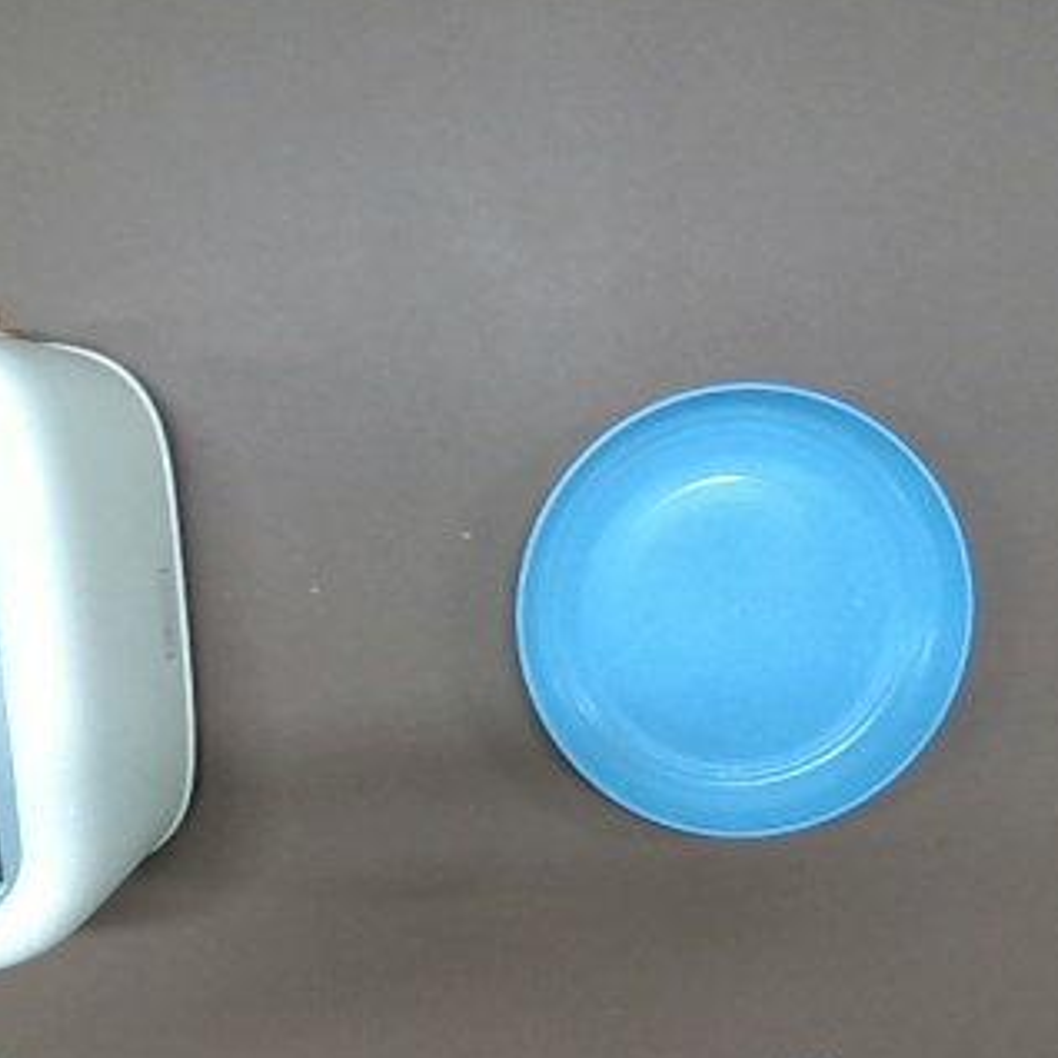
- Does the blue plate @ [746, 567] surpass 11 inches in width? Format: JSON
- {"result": false}
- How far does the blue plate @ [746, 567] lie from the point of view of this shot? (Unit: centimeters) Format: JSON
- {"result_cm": 57.7}
